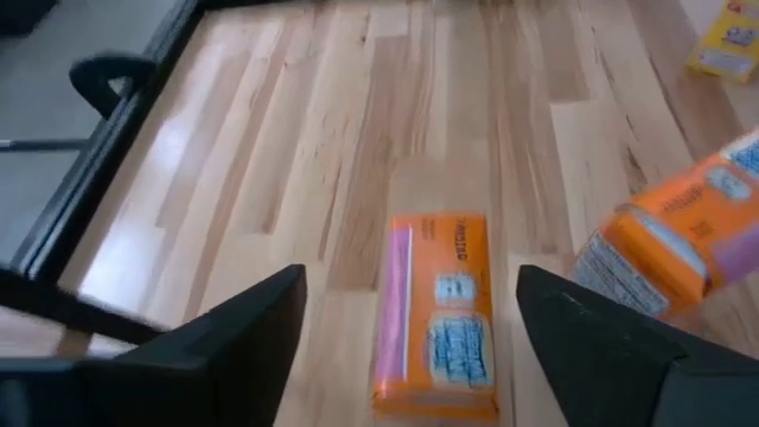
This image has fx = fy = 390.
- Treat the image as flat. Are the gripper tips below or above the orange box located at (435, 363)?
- Above
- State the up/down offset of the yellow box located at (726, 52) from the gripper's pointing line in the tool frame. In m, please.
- 0.074 meters up
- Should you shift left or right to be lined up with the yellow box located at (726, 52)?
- Right
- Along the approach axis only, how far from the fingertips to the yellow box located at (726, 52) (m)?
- 0.227 meters
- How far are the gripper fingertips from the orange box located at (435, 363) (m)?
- 0.028 meters
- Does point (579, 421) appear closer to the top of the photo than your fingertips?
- No
